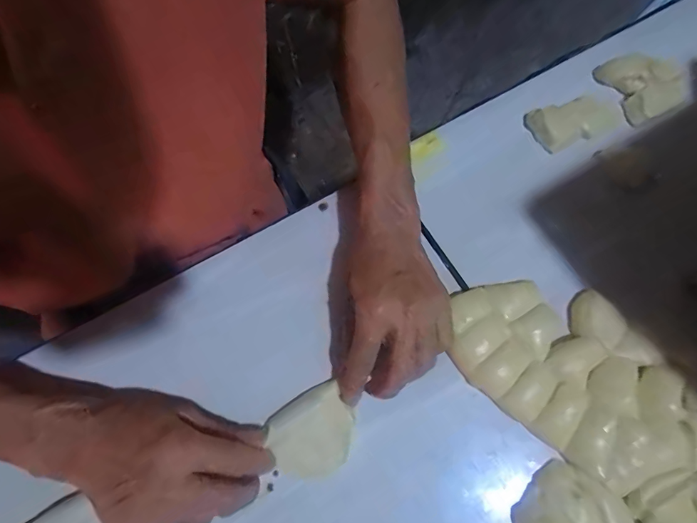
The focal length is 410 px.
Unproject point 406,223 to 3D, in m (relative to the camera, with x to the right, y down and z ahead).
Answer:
(0.047, -0.031, 0.328)

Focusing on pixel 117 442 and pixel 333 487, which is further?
pixel 333 487

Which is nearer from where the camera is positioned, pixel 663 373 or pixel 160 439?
pixel 160 439

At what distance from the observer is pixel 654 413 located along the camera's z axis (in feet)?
1.021

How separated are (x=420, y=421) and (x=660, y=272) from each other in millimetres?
267

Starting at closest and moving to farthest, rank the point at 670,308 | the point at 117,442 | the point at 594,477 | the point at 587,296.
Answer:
the point at 117,442, the point at 594,477, the point at 587,296, the point at 670,308

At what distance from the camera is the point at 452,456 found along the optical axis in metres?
0.388

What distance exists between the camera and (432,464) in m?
0.395

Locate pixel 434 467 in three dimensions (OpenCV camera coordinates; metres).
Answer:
(0.083, 0.198, 0.394)

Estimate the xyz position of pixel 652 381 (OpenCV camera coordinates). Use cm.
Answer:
(23.7, 9.4, 31.8)

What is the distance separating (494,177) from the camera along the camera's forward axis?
0.597 meters

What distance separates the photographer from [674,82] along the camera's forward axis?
406 mm

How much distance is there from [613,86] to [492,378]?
0.339m

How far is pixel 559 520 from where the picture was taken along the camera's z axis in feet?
0.954

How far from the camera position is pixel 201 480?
0.263 meters

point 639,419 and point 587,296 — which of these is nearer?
point 639,419

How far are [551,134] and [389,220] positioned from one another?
203mm

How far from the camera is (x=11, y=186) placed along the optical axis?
35.1cm

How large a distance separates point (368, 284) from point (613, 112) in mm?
337

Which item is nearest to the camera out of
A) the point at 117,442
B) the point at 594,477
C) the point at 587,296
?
the point at 117,442

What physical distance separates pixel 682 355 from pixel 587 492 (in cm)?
18.4

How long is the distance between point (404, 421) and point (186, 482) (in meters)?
0.225

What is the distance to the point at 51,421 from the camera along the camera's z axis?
10.67 inches
